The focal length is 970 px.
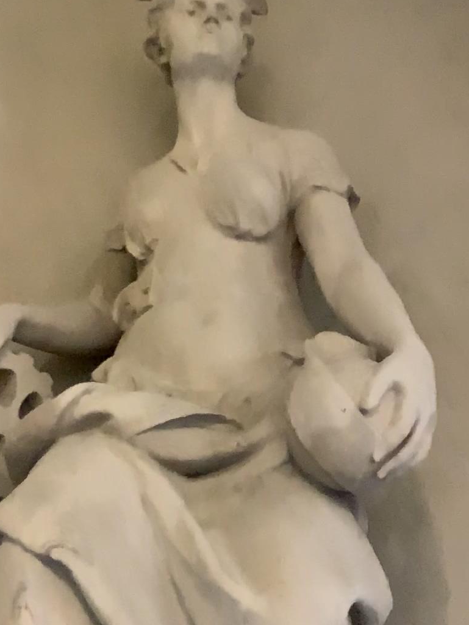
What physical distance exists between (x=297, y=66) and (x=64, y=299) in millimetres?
1358

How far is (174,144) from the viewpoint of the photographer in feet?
11.5

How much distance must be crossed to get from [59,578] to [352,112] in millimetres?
2364

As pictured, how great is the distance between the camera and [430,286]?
3.50 meters

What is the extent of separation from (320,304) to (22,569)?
155 cm

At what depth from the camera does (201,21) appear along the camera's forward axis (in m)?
3.21

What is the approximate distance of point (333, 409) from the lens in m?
2.29

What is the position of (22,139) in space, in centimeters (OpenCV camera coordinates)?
(-82, -67, 376)

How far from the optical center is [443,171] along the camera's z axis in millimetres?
3594

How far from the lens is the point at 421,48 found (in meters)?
3.80

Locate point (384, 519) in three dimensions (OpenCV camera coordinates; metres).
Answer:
(0.50, 0.69, 3.29)

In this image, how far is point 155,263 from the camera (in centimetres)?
305

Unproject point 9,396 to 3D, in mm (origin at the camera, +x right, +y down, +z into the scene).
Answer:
(-671, 249, 2925)

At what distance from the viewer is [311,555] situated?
2.21m

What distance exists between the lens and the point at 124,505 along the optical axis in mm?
2243
